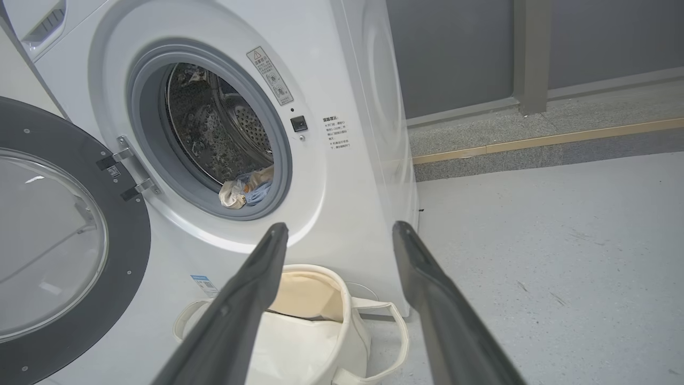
As the crow flies, pixel x=458, y=66 to the grey wall at x=480, y=47 is 4.2 inches.
Of pixel x=351, y=76 and the grey wall at x=480, y=47, the more distant from the viewpoint is the grey wall at x=480, y=47.
In this image, the depth of pixel x=458, y=66 is roughly 44.8 inches.
Relative to the camera, pixel x=484, y=130 sits at a depth of 42.3 inches.
The real-world distance between pixel x=498, y=110 and pixel x=280, y=56 is approximately 45.9 inches.
Straight-line distance, pixel x=484, y=130 to pixel x=324, y=292: 37.0 inches.
